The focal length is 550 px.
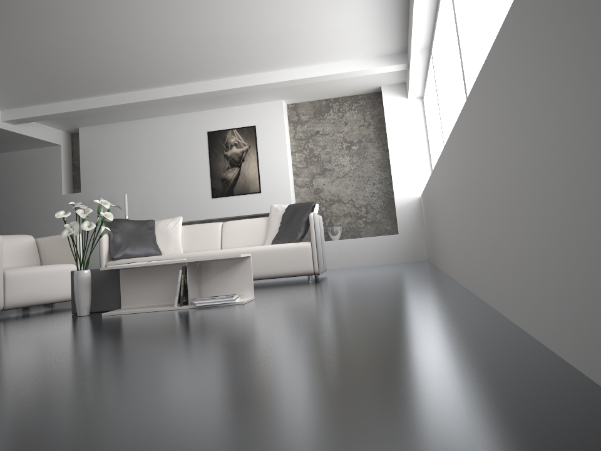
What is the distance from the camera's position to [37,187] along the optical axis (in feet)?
28.3

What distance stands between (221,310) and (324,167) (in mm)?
5015

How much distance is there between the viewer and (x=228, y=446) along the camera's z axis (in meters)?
0.97

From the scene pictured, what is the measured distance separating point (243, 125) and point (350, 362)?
22.5 feet

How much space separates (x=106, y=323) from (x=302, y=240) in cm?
289

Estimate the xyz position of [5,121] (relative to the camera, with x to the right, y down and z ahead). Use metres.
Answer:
(-3.92, -1.39, 7.28)

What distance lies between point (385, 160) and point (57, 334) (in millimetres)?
5819

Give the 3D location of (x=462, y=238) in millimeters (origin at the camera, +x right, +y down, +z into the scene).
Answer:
(907, 73, 3092)

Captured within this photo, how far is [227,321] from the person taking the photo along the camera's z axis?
9.03 feet

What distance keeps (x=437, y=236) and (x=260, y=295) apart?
183cm

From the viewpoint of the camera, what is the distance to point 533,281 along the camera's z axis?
1531 millimetres

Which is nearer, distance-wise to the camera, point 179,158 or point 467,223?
point 467,223

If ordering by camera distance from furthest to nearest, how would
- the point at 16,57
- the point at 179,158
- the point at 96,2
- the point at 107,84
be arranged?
1. the point at 179,158
2. the point at 107,84
3. the point at 16,57
4. the point at 96,2

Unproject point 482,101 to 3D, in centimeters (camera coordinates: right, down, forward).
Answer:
(65, -44, 191)

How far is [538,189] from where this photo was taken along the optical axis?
4.39 feet

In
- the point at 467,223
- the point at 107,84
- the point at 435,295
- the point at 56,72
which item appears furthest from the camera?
the point at 107,84

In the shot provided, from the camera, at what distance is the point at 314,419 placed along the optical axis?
1.07 metres

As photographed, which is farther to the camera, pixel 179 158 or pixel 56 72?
pixel 179 158

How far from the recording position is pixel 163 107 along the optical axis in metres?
7.80

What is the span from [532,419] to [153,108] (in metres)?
7.54

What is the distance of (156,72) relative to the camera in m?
6.30

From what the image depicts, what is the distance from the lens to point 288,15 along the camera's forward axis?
504 cm

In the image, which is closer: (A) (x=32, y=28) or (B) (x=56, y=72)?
(A) (x=32, y=28)
